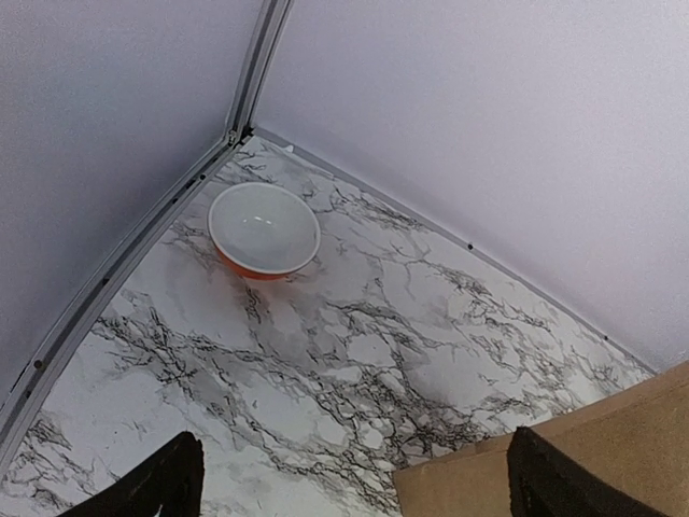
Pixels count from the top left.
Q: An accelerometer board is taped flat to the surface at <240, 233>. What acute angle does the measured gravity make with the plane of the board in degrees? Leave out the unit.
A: 58
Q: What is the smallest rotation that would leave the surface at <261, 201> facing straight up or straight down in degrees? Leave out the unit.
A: 48
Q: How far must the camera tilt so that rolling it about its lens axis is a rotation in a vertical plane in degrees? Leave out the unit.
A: 47
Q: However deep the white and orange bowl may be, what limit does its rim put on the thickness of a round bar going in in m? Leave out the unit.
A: 0.108
